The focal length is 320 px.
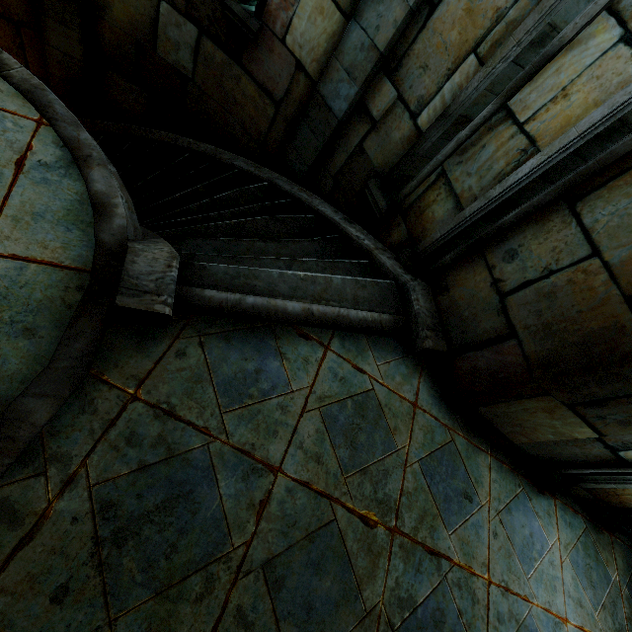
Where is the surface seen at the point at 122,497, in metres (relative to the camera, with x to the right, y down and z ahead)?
(-0.93, 0.87, 1.52)

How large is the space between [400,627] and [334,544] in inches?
25.3

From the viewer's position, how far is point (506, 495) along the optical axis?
2.80m

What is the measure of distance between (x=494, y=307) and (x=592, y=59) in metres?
1.69

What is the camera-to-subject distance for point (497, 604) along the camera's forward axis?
231cm

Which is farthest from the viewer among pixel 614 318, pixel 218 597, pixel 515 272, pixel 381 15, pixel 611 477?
pixel 381 15

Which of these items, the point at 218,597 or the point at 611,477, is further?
the point at 611,477

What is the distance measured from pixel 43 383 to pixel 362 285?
2.27 m

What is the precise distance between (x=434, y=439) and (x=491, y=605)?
3.78 ft

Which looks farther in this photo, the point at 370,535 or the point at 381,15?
the point at 381,15

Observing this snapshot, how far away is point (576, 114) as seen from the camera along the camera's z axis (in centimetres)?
211

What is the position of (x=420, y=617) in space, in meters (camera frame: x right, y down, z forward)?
(0.66, 1.91, 2.00)

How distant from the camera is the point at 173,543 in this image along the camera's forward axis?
5.06 feet

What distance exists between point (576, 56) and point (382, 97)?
1630mm

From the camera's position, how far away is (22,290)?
164 cm

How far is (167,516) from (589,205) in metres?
3.07

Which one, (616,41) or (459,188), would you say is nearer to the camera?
(616,41)

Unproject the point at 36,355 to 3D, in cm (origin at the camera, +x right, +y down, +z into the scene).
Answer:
(-139, 20, 156)

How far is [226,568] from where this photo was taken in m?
1.61

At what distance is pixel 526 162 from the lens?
2.33m

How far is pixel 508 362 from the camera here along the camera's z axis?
240 cm

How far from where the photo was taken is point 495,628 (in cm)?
223

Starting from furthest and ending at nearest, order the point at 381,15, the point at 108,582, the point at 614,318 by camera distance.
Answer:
the point at 381,15 → the point at 614,318 → the point at 108,582
